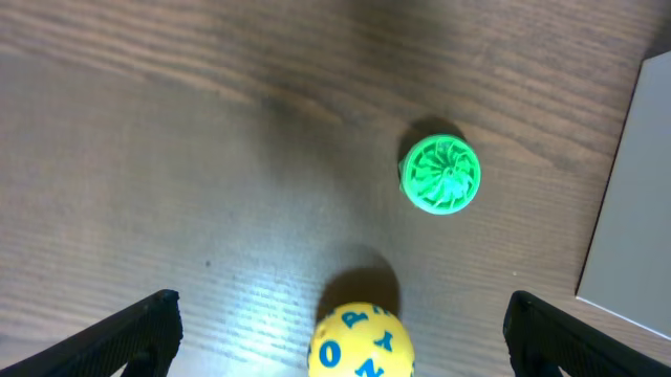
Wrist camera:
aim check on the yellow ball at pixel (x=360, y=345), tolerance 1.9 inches no
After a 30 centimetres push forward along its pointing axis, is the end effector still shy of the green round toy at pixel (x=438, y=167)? no
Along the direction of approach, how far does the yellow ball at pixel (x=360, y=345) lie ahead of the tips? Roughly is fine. 6 centimetres
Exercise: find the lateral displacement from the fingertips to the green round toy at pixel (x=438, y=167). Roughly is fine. right 7 centimetres
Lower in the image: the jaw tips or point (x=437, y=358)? point (x=437, y=358)
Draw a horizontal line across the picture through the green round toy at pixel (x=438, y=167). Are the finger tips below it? yes
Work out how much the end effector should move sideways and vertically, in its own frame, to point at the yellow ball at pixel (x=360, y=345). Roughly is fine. right 1 centimetre, then down 9 centimetres
